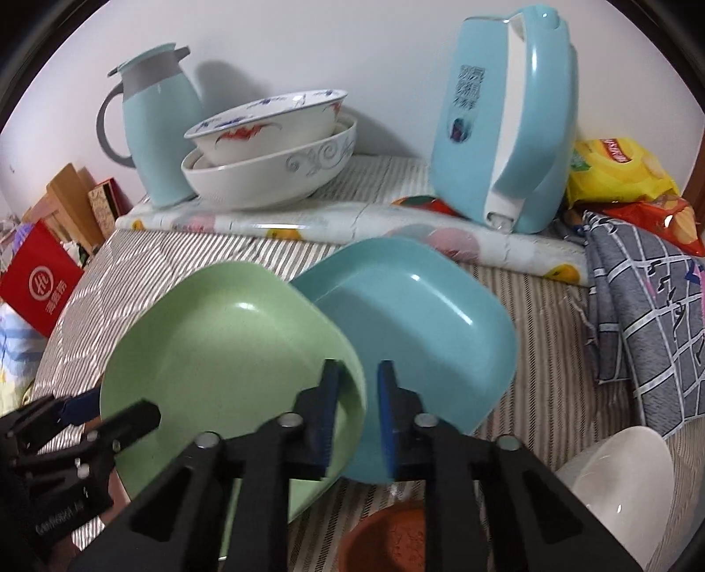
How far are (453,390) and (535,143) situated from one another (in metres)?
0.155

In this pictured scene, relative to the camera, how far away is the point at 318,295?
0.190 m

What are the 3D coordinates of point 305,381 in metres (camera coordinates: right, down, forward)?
(-0.026, 0.040, 0.126)

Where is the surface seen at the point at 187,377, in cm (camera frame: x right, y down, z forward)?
(-10.0, 4.5, 13.1)

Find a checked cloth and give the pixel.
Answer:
(648,299)

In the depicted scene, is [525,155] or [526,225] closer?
[525,155]

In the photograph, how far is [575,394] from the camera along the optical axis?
14.2cm

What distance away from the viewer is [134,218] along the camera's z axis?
0.914 feet

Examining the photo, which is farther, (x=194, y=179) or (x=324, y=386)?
(x=194, y=179)

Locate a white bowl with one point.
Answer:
[617, 489]

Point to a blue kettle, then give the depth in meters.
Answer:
(507, 119), 0.142 meters

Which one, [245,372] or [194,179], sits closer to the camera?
[245,372]

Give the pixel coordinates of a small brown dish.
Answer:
(388,541)

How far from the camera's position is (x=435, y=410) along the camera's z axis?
0.144 metres

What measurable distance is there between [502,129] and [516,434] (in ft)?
0.703

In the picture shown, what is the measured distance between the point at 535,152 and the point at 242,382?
210 mm

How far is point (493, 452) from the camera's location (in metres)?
0.062

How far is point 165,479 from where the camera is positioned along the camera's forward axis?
0.144ft

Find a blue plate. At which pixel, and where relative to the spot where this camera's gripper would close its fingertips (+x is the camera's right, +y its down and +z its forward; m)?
(419,317), offset (0.040, -0.025, 0.050)

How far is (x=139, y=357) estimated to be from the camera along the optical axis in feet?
0.413

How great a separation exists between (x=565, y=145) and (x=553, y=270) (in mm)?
115

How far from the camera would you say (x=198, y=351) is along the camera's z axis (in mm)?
138
